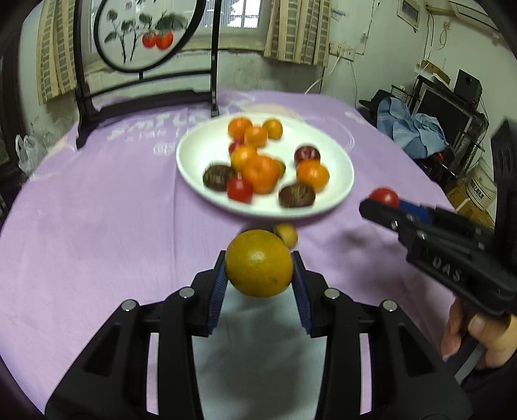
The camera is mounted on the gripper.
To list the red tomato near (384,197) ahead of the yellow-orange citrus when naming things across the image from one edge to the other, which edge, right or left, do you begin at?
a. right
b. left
a.

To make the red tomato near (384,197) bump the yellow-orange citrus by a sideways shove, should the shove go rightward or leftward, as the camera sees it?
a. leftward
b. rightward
a.

